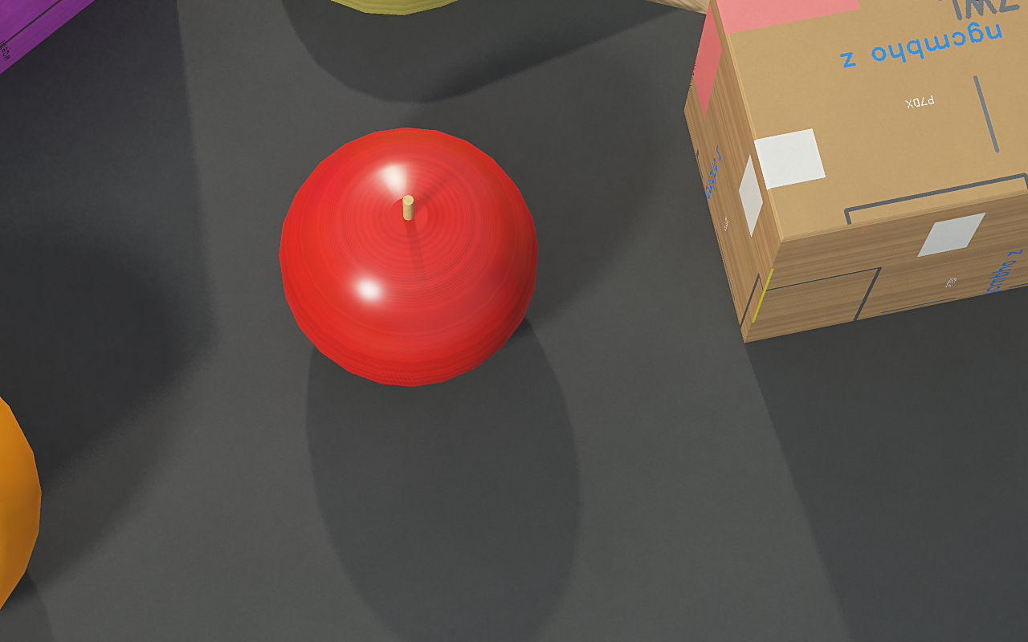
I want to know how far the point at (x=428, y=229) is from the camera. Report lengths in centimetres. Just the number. 64
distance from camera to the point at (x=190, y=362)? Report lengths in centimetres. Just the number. 69
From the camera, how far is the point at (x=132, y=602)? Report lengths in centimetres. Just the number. 67
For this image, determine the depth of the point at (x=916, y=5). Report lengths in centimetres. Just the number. 64
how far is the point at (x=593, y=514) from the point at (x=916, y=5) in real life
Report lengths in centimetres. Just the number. 15
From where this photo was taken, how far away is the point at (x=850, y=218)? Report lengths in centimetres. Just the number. 62
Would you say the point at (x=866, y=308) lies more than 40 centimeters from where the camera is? yes
